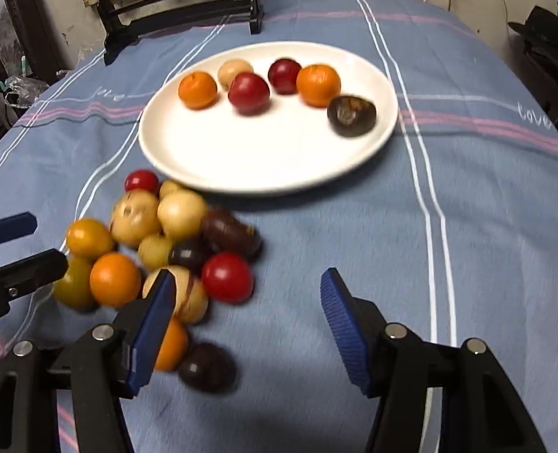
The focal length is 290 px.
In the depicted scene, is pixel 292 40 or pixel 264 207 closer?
pixel 264 207

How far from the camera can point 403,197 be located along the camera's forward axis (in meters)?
0.211

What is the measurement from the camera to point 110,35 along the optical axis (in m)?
0.474

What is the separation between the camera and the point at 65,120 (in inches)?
13.38

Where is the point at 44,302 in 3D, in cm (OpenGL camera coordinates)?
(-19.8, -7.2, -18.5)

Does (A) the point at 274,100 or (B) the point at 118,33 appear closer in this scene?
(A) the point at 274,100

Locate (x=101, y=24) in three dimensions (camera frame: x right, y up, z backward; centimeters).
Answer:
(-89.8, 103.0, -102.2)

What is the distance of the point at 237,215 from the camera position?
0.216 meters

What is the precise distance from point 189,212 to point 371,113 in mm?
174

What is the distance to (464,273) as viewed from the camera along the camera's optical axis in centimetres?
16.9

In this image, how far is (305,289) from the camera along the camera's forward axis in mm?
182

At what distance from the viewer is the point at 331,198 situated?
21.6cm

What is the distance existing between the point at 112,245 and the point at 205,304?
102mm

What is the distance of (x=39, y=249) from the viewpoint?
0.218 metres

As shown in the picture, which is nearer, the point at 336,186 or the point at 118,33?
the point at 336,186

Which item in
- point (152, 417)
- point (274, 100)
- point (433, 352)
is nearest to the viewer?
point (433, 352)

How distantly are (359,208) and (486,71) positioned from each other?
331mm

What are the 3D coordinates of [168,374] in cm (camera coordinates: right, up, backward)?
(-6.6, -9.4, -15.6)

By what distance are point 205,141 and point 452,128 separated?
0.805ft

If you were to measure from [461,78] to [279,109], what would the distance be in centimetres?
24.5

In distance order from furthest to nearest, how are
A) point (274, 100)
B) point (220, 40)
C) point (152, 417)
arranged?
1. point (220, 40)
2. point (274, 100)
3. point (152, 417)

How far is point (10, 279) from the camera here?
0.098 metres

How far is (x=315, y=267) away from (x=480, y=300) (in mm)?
118
